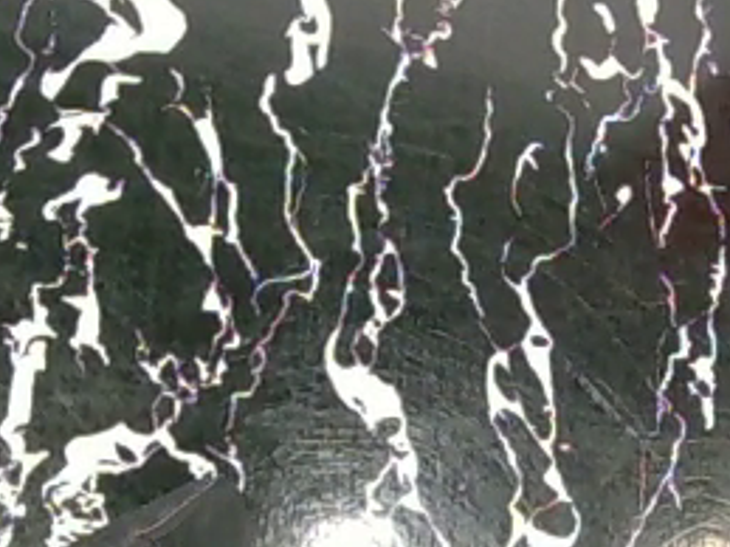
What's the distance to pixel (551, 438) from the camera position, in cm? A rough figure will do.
about 37 centimeters
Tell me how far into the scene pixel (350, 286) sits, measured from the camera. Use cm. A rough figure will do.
about 37 centimeters
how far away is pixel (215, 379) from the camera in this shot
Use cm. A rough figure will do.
about 35 centimeters
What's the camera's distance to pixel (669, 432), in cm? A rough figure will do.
about 38 centimeters
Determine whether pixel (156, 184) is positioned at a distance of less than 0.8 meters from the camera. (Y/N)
Y
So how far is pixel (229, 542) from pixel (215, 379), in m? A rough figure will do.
about 0.20 meters
